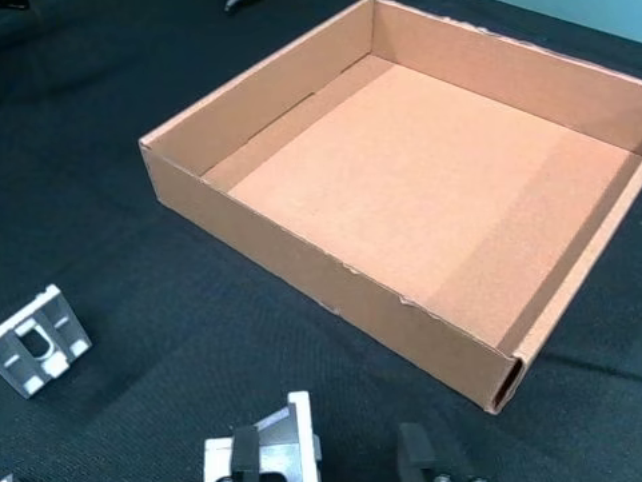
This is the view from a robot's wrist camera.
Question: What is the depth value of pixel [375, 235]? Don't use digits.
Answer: Twenty-seven centimetres

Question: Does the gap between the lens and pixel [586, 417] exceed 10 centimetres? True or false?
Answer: True

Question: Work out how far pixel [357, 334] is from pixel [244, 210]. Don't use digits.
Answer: Seven centimetres

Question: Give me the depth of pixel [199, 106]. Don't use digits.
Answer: Twenty-seven centimetres

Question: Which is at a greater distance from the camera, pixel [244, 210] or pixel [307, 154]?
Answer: Pixel [307, 154]

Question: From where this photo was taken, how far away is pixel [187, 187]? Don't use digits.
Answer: Twenty-five centimetres

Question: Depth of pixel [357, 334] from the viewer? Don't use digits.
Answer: Twenty-three centimetres

